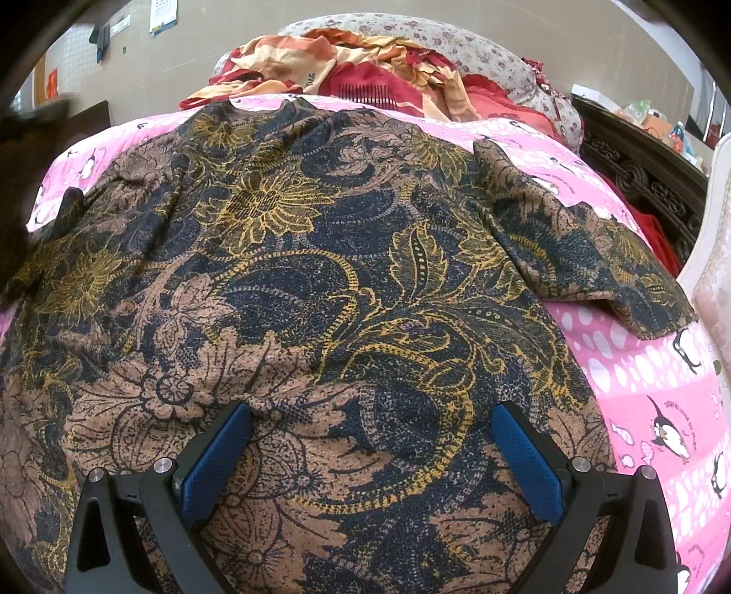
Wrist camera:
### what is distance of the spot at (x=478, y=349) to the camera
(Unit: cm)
12.1

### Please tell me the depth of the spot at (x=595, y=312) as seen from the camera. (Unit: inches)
6.1

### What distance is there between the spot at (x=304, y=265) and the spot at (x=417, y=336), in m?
0.072

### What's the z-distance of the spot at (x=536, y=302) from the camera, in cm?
13.4

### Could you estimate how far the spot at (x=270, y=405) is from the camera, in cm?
9.9

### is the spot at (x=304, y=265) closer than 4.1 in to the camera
No.

